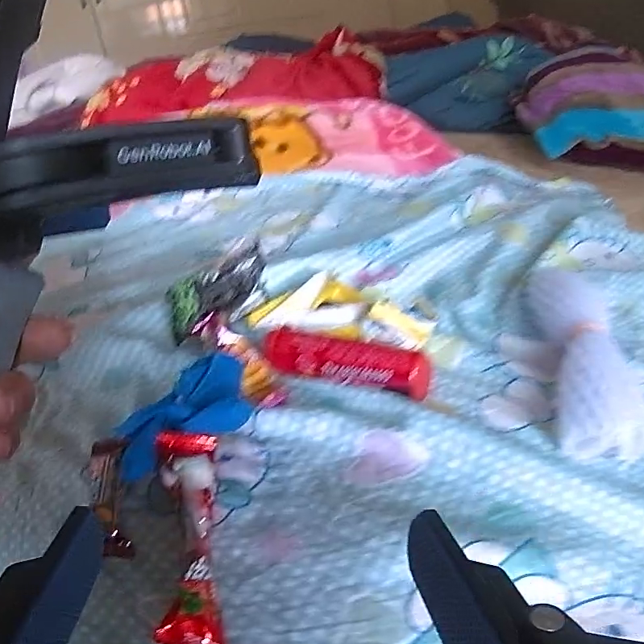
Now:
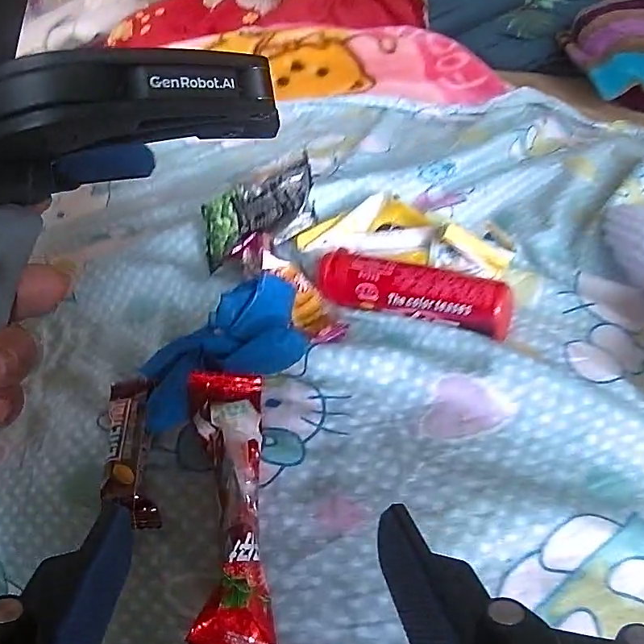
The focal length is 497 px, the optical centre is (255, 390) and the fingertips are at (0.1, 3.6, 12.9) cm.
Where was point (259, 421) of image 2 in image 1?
[214, 472]
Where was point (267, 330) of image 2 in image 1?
[220, 398]
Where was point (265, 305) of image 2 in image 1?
[218, 376]
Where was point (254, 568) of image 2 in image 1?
[206, 585]
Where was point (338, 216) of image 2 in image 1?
[285, 294]
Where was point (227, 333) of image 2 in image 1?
[187, 401]
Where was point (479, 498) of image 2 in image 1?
[392, 530]
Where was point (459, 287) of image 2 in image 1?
[382, 356]
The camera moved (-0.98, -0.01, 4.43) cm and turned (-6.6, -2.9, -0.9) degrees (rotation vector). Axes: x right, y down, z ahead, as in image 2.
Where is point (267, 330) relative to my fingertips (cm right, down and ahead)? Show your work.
Same point in image 1: (220, 398)
Lens distortion: small
Corrected for the turn = (220, 398) rotated by (6.6, 2.9, 0.9) degrees = (245, 340)
Disparity in x = 245 − 267 = -22 px
Pixels from centre = 245 − 255 = -10 px
Depth = (focal length × move right − pixels from centre × move ahead) / disparity = (497 × (-0.98) − (-10) × 4.43) / (-22) = (-487.06 − (-44.3)) / (-22) = -442.76 / (-22) = 20.1 cm
Right of the camera = (x − centre x) × depth / focal length = (267 − 255) × 20.1 / 497 = 0.5 cm
Down from the camera = (y − centre y) × depth / focal length = (330 − 390) × 20.1 / 497 = -2.4 cm
Offset = (right, down, depth) − fingertips = (0.5, -2.4, 20.1) − (0.1, 3.6, 12.9) = (0.4, -6.0, 7.2) cm
Between the fingers? no
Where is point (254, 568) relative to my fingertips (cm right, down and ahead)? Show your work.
Same point in image 1: (206, 585)
Lens distortion: too large to triangulate
Depth by eye ≈ 13.8 cm
Right of the camera ≈ 0.0 cm
Down from the camera ≈ 5.2 cm
Offset = (right, down, depth) − fingertips = (0.0, 5.2, 13.8) − (0.1, 3.6, 12.9) = (-0.1, 1.6, 0.9) cm
Between the fingers? maybe
